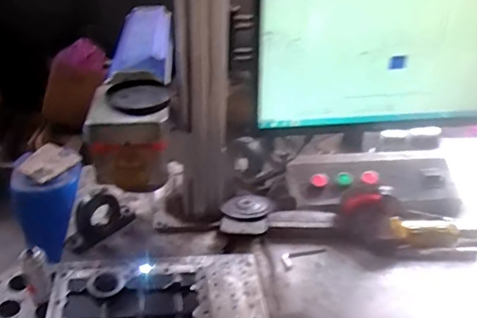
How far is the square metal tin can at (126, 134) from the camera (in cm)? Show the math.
Endpoints: (135, 75), (135, 192)
Actual span ~ 16.1 cm
Span in pixels = 192 - 75 = 117 px
Focal length ~ 490 px
Distance from the camera = focal length * actual span / span in pixels = 490 * 16.1 / 117 = 67.4 cm
